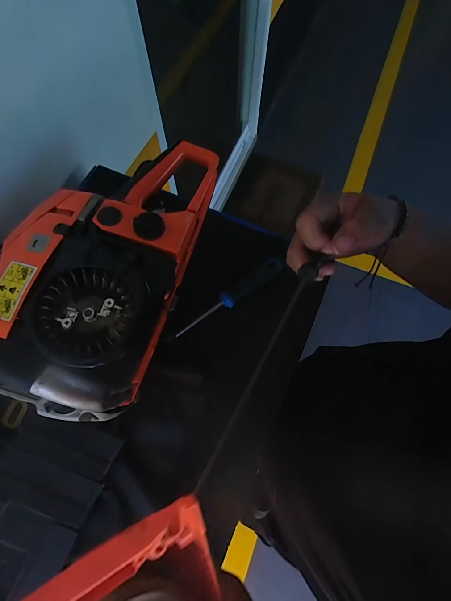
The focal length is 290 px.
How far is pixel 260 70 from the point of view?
1891 millimetres

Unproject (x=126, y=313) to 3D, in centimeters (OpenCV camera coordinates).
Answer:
(-10.2, 1.3, 30.4)

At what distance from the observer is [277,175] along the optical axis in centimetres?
155.9

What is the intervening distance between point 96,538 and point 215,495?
0.14 metres

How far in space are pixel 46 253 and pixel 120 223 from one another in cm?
8.2

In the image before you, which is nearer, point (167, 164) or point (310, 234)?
point (310, 234)

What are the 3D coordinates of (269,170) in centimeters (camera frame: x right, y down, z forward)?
(22.9, -68.5, 155.2)

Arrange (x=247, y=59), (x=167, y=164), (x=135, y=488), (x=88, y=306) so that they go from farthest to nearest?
1. (x=247, y=59)
2. (x=167, y=164)
3. (x=135, y=488)
4. (x=88, y=306)

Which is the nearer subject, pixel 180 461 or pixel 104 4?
pixel 180 461

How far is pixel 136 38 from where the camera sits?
0.59m

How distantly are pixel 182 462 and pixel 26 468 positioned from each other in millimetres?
183

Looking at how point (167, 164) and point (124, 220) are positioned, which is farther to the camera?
point (167, 164)

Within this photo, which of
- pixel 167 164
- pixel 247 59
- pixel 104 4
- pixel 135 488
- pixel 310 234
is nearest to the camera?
pixel 310 234

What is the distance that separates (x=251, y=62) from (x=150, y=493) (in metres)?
2.26

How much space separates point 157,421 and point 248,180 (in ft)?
4.77

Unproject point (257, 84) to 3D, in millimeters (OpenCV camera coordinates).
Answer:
(210, -1422, 1943)

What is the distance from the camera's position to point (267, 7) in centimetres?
146.0

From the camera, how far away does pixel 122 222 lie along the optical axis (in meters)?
0.34

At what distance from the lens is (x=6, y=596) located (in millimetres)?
317

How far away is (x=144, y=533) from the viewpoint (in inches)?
6.03

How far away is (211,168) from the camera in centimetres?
43.9

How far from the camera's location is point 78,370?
27.9 cm

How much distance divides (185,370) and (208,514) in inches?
6.79
